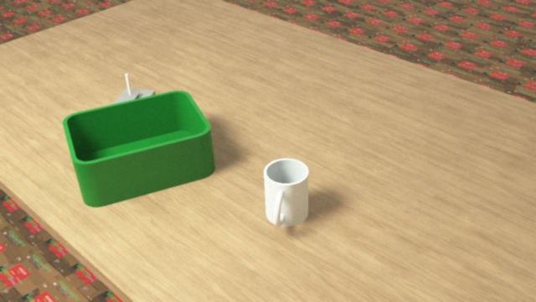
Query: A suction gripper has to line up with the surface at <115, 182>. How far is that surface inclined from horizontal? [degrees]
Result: roughly 90°
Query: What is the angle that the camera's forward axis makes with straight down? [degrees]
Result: roughly 56°
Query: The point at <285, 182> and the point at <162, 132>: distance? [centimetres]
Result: roughly 32 centimetres
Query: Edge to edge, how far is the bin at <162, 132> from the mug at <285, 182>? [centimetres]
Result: roughly 14 centimetres
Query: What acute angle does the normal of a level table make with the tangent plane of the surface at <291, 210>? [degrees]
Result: roughly 0°
